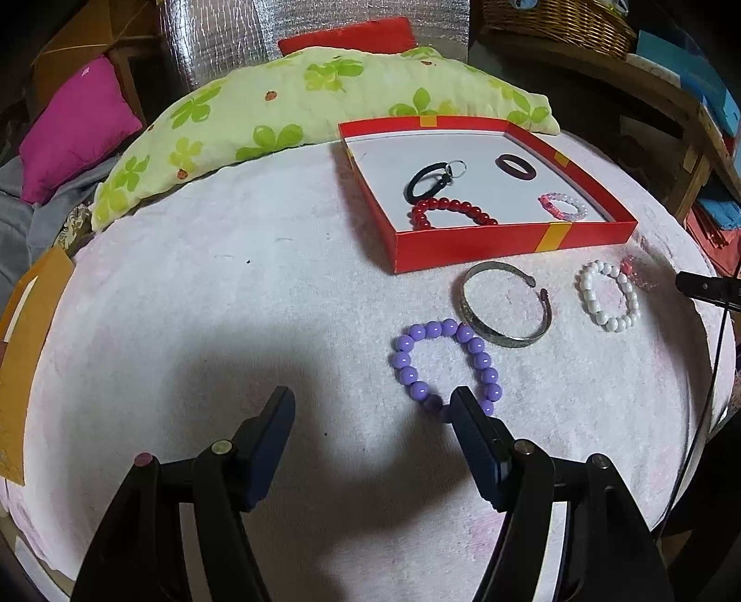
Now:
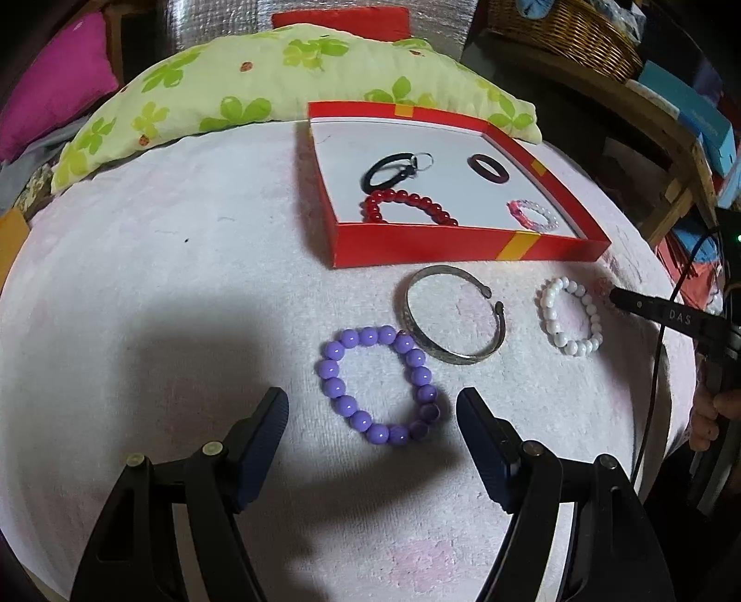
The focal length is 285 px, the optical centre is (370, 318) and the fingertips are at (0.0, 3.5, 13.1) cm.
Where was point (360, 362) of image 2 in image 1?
[430, 353]
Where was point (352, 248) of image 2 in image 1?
[409, 254]
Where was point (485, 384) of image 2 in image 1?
[539, 363]
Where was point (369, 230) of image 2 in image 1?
[422, 237]
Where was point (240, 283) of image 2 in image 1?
[309, 294]
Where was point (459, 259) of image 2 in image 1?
[503, 254]
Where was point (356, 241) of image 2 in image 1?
[412, 248]
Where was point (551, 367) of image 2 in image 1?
[596, 343]
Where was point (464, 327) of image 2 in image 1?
[515, 314]
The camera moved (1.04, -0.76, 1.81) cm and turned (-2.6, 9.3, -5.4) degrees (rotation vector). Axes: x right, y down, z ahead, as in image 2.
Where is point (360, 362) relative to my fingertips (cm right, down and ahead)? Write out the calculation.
Same point in image 1: (430, 353)
Lens distortion: small
Corrected for the turn = (430, 353) rotated by (2.6, -9.3, 5.4) degrees = (380, 343)
Disparity in x = 380 - 360 = 20 px
Pixels from centre = 380 - 370 = 10 px
Depth = (focal length · move right - pixels from centre · move ahead) / disparity = (285 · 1.04 - 10 · 1.81) / 20 = (296.4 - 18.1) / 20 = 278.3 / 20 = 13.9 cm
Right of the camera = (x - centre x) · depth / focal length = (360 - 370) · 13.9 / 285 = -0.5 cm
Down from the camera = (y - centre y) · depth / focal length = (362 - 318) · 13.9 / 285 = 2.1 cm
From the fingertips = (right, down, depth) - fingertips = (-0.5, 2.1, 13.9) - (0.0, 3.5, 13.1) = (-0.5, -1.4, 0.8) cm
Is that point where the fingertips would close? maybe
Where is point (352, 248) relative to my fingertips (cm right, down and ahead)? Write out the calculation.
Same point in image 1: (409, 254)
Lens distortion: too large to triangulate
Estimated depth ≈ 15.0 cm
Right of the camera = (x - centre x) · depth / focal length = (352 - 370) · 15.0 / 285 = -0.9 cm
Down from the camera = (y - centre y) · depth / focal length = (248 - 318) · 15.0 / 285 = -3.7 cm
From the fingertips = (right, down, depth) - fingertips = (-0.9, -3.7, 15.0) - (0.0, 3.5, 13.1) = (-0.9, -7.2, 1.9) cm
Is that point where the fingertips would close? no
